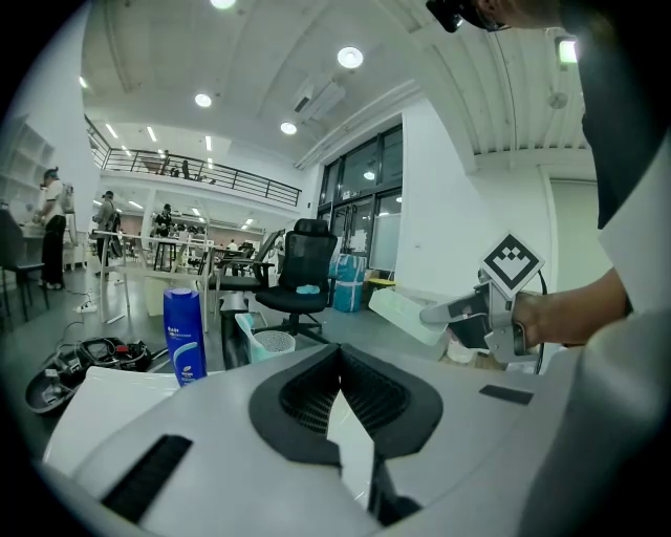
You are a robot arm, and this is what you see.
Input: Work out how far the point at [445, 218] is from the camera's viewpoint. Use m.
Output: 2.065 m
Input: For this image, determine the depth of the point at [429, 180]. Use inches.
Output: 88.3 in
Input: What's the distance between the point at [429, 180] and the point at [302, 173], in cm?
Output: 530.6 cm
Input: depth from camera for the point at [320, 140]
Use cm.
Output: 460.5 cm
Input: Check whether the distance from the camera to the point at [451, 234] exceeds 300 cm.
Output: no
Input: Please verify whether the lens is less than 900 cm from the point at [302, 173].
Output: yes
